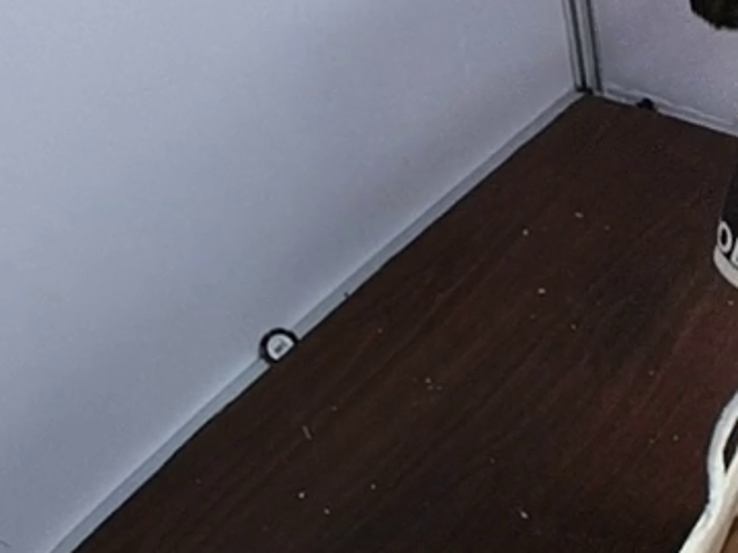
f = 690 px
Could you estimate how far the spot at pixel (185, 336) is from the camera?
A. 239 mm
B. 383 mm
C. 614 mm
C
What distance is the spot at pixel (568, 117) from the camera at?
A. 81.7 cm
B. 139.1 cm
A
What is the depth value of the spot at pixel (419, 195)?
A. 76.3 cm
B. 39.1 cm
A
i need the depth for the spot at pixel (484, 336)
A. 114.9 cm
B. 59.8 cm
B
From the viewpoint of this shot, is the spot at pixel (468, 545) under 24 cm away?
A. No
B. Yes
A
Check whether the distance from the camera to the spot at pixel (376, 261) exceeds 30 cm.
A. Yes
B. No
A
